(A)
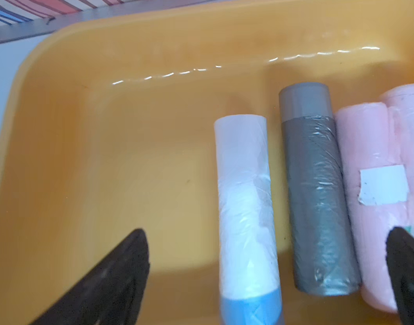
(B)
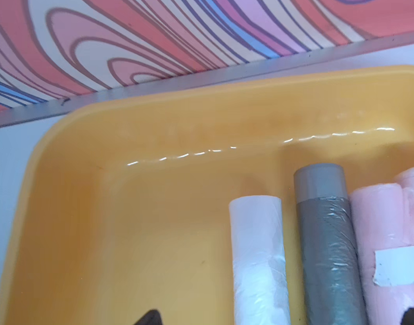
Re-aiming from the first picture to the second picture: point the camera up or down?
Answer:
Up
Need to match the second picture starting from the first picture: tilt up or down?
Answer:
Up
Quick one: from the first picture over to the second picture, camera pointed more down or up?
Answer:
Up
